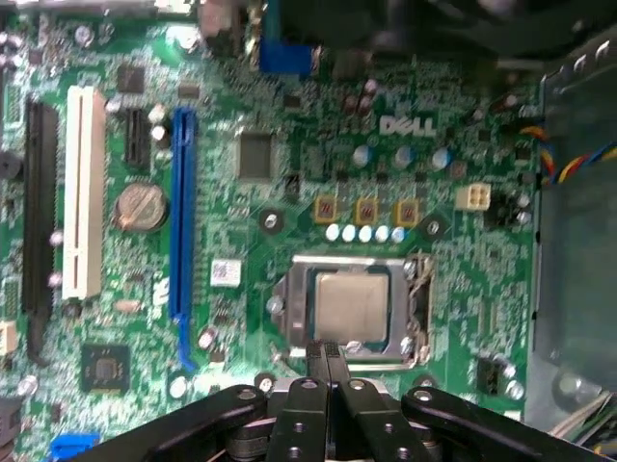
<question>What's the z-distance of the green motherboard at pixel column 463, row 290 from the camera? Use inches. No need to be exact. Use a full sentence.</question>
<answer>The green motherboard at pixel column 463, row 290 lies at roughly 7 inches from the camera.</answer>
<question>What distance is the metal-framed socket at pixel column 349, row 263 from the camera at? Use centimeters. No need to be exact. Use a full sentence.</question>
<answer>In this image, the depth of the metal-framed socket at pixel column 349, row 263 is roughly 17 centimeters.</answer>
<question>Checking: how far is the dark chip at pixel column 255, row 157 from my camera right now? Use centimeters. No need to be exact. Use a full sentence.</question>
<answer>The estimated depth of the dark chip at pixel column 255, row 157 from the camera is 17 centimeters.</answer>
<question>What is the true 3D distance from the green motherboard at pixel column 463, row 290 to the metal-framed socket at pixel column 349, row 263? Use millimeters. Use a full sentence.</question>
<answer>The segment joining the green motherboard at pixel column 463, row 290 and the metal-framed socket at pixel column 349, row 263 has a length of 57 millimeters.</answer>
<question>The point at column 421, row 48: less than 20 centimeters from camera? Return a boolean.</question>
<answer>True</answer>
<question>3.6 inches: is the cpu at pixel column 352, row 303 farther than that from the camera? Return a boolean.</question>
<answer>True</answer>
